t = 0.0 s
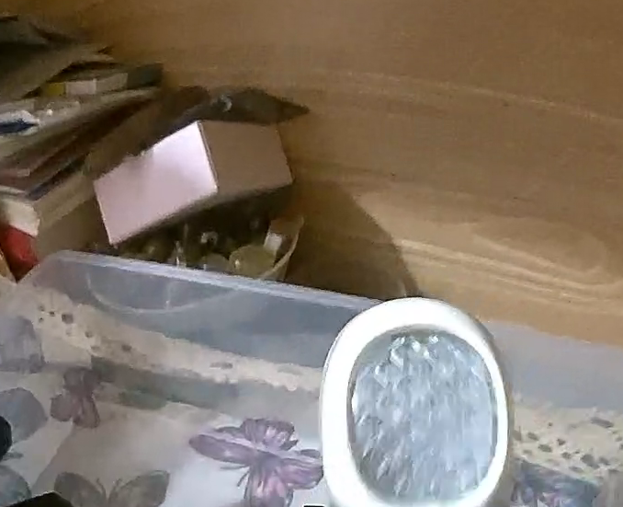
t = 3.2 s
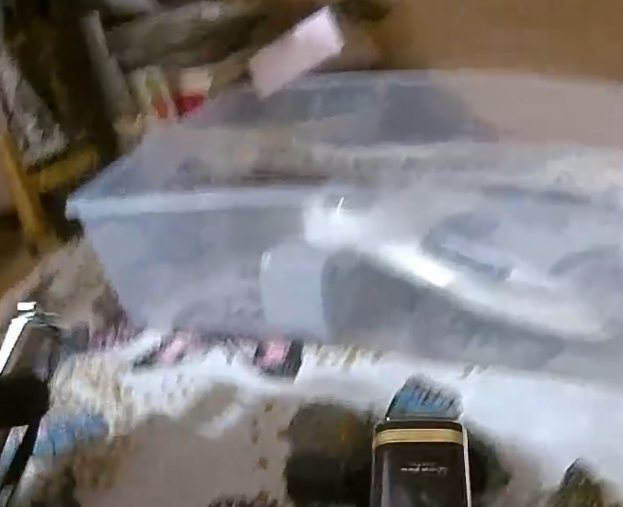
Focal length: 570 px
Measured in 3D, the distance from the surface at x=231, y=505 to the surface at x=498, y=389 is 0.105 m.
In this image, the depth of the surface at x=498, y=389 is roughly 0.197 m.
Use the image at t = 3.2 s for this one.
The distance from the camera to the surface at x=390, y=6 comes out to 0.407 m.
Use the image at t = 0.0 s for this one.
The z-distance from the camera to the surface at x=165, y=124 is 0.254 m.
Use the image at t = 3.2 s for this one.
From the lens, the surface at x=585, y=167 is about 0.314 m away.
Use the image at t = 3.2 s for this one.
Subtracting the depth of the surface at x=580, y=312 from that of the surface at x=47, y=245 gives 0.253 m.
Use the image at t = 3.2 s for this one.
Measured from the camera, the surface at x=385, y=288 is 0.204 m away.
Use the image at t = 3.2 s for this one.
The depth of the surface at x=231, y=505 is 0.177 m.
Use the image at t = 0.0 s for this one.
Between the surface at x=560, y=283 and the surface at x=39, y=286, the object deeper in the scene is the surface at x=560, y=283.
